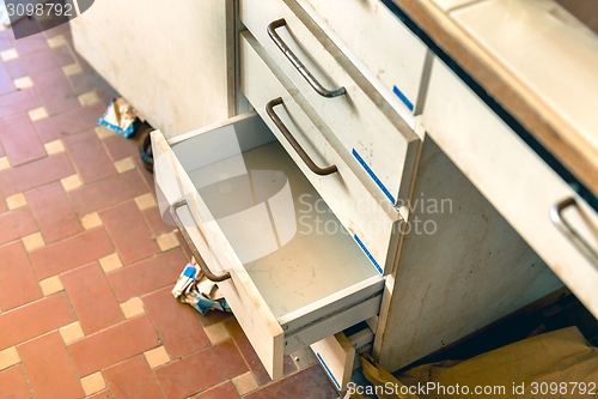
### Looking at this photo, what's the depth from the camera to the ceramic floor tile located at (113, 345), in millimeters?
Roughly 1917 millimeters.

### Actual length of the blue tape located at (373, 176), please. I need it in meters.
Roughly 0.089 meters.

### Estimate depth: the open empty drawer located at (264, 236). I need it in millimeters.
Roughly 1745 millimeters.

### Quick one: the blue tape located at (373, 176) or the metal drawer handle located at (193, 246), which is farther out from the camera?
The metal drawer handle.

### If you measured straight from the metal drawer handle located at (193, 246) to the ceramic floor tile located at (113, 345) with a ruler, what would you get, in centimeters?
Roughly 28.6 centimeters.

